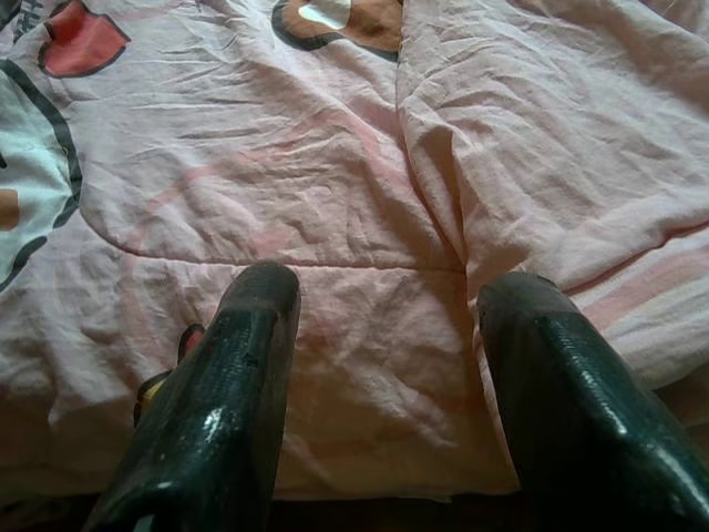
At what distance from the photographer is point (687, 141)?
180 millimetres

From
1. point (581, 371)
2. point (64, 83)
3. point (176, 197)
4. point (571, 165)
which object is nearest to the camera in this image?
point (581, 371)

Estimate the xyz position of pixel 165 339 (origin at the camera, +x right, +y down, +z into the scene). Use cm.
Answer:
(-10.4, 4.0, 24.1)

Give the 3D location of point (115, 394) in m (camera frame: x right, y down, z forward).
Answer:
(-0.133, 0.070, 0.243)

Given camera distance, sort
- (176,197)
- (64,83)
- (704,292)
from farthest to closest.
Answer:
(64,83) → (176,197) → (704,292)

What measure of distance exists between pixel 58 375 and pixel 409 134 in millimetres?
234

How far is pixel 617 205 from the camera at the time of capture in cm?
17.2

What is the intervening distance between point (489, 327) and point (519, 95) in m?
0.16

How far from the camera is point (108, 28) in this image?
0.34 m

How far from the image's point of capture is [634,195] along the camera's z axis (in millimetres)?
172

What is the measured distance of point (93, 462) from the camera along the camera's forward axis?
27.0 cm

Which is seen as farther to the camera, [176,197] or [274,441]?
[176,197]

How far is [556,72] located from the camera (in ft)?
0.70

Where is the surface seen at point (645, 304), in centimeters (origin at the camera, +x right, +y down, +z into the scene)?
(9.8, 1.3, 14.9)

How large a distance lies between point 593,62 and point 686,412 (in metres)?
0.16

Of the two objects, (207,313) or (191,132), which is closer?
(207,313)

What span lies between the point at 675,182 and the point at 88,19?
1.351 ft

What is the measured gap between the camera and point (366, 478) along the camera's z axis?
238mm

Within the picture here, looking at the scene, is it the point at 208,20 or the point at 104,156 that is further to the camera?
the point at 208,20

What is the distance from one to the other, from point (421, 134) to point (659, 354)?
0.14 meters

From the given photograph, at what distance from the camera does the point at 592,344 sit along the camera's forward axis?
0.218 feet

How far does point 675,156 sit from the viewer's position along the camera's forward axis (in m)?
0.18

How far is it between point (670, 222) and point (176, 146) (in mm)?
272
